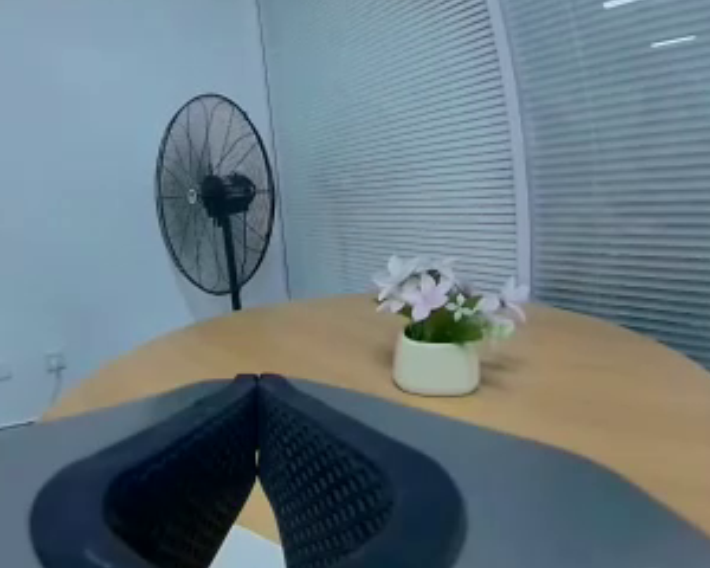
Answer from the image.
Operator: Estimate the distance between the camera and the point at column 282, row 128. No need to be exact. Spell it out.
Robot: one hundred forty-six centimetres
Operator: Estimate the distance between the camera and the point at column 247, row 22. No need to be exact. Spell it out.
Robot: one hundred forty centimetres
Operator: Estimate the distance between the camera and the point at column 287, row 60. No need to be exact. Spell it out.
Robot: one hundred thirty-one centimetres
